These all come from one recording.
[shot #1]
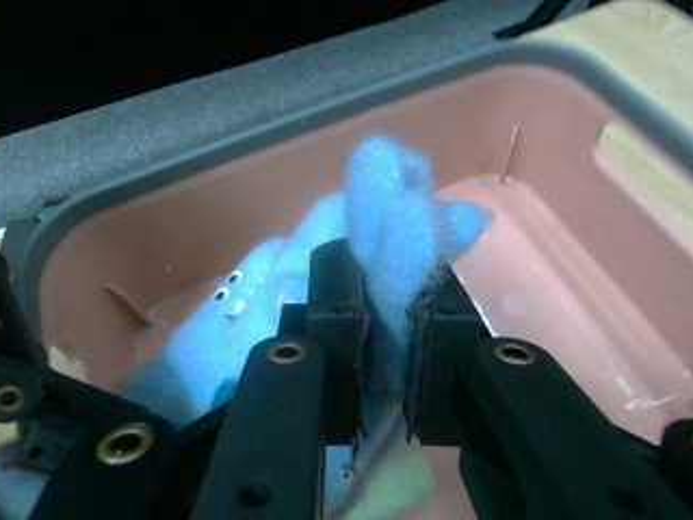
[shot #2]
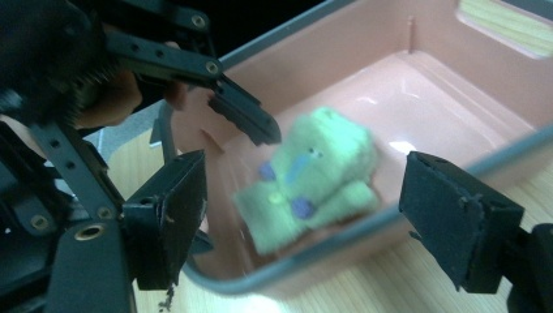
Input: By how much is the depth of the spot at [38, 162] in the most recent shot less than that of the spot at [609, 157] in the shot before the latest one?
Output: 11.2 centimetres
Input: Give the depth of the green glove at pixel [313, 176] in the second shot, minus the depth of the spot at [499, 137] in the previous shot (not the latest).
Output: -6.8 centimetres
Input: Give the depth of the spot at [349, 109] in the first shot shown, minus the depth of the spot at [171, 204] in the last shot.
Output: 14.7 centimetres
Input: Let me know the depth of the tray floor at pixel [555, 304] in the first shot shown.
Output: About 24.8 centimetres
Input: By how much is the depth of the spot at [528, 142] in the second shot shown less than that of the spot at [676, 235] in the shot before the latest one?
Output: 7.7 centimetres
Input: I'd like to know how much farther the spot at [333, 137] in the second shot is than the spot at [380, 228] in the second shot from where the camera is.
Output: About 7.1 centimetres
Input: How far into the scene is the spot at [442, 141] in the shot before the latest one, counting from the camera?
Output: About 25.9 centimetres
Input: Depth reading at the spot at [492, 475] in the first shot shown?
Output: About 6.4 centimetres
